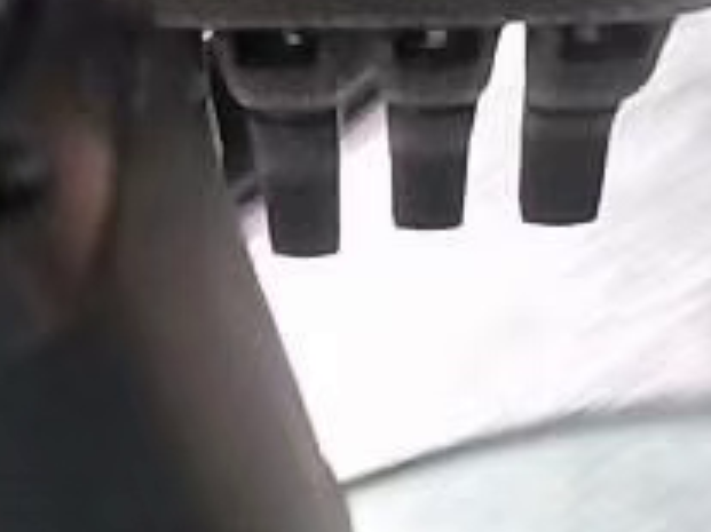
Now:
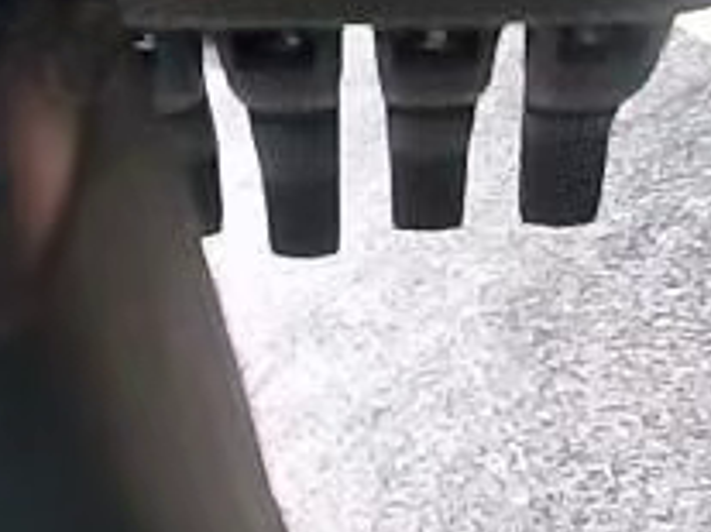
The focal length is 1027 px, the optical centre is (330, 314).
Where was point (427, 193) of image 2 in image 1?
on the gripper
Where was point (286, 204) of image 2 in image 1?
on the gripper
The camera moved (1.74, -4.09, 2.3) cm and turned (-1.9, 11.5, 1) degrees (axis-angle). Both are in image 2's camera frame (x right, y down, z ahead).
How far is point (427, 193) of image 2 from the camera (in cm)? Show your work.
Match in image 1: it moves with the camera, so can't triangulate
Estimated depth: about 14.7 cm
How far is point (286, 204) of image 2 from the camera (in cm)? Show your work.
Match in image 1: it moves with the camera, so can't triangulate
Estimated depth: about 14.0 cm
